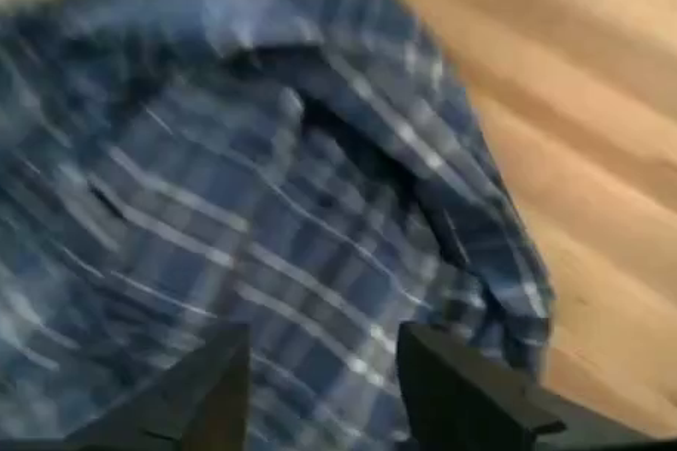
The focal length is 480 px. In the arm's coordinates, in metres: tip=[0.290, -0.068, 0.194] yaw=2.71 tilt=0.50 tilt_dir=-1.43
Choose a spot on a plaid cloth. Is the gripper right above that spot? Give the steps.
Plaid cloth: at (225, 167)
Going straight down, the gripper lands at: (381, 314)
Error right in the picture ≈ -0.068 m
Error up in the picture ≈ 0.069 m
Picture right, in the arm's axes = (cos(yaw), sin(yaw)) = (cos(2.71), sin(2.71)) = (-0.908, 0.418)
Picture up, in the arm's axes = (-sin(yaw), cos(yaw)) = (-0.418, -0.908)
Move = error right × picture right + error up × picture up = -0.068 × (-0.908, 0.418) + 0.069 × (-0.418, -0.908) = (0.033, -0.091) m
New position = tip + move = (0.290, -0.068) + (0.033, -0.091) = (0.323, -0.159) m
Distance to move = √(0.033² + (-0.091)²) = 0.097 m
Lined up (within 0.02 m)? 0.097 ≥ 0.02, so no
